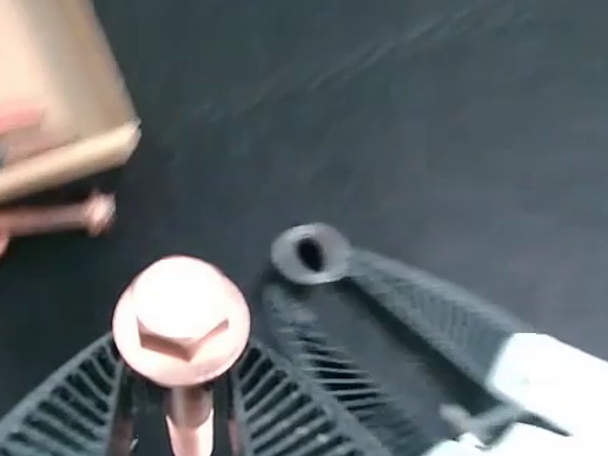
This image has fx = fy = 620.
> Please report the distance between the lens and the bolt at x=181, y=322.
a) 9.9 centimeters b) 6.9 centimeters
a) 9.9 centimeters
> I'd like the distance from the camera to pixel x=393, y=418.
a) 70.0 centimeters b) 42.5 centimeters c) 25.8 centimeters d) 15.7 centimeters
d) 15.7 centimeters
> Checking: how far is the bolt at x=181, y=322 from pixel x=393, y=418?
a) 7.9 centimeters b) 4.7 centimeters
a) 7.9 centimeters
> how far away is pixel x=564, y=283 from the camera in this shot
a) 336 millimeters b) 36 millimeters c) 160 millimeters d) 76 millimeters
a) 336 millimeters
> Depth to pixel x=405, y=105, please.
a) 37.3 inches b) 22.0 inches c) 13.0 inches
c) 13.0 inches
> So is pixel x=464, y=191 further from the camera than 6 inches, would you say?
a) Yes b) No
a) Yes
